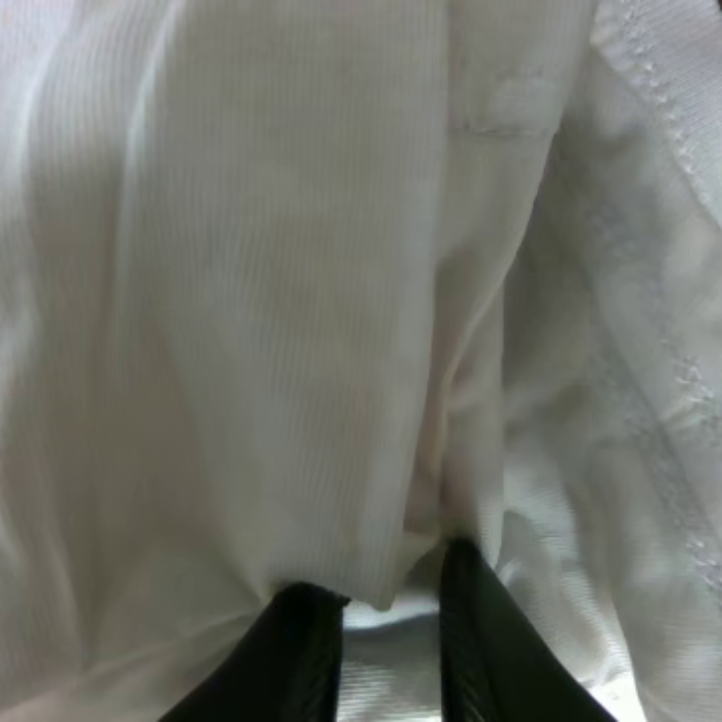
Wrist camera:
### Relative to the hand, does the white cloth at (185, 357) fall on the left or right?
left

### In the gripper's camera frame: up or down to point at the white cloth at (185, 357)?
up

